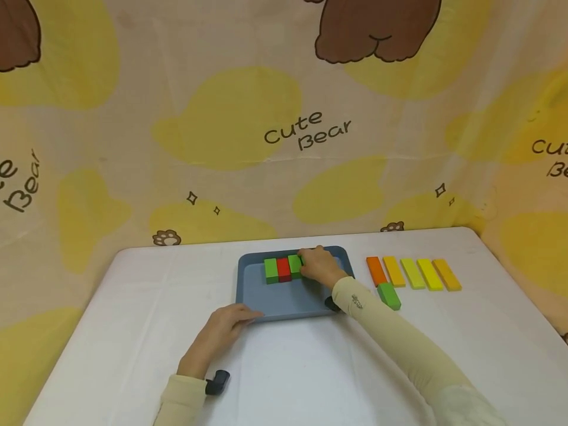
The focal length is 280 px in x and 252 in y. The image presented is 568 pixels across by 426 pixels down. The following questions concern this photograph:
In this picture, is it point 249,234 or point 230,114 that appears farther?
point 249,234

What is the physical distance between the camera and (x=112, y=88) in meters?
0.491

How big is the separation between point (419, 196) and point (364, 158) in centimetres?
21.4

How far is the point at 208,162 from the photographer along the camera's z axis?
624 millimetres

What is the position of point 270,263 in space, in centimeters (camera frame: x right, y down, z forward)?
(-3.4, 14.0, 69.8)

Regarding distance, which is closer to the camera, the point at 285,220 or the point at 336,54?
the point at 336,54

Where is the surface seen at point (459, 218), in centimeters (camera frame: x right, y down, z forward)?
(51.1, 1.8, 79.2)

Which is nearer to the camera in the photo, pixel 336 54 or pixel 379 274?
pixel 336 54

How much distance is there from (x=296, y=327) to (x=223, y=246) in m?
0.316

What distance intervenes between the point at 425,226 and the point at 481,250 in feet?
0.497

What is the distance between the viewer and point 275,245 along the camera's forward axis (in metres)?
0.743

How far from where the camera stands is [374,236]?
795 millimetres

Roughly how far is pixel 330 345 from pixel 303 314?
0.085 m

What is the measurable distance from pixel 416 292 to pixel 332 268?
244 mm

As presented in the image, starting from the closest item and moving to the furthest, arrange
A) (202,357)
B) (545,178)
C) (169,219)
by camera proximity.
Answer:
1. (202,357)
2. (545,178)
3. (169,219)

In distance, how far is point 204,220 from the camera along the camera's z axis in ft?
2.436

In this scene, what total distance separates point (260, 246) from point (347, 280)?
30.1 cm

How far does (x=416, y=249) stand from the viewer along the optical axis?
739 mm

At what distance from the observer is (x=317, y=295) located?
641 millimetres

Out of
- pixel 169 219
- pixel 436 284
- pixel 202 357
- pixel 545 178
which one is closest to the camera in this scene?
pixel 202 357

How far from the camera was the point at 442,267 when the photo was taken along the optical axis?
676 millimetres

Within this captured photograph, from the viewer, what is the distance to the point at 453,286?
636 millimetres

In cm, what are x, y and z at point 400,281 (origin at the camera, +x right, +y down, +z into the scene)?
(27.9, 18.1, 65.7)
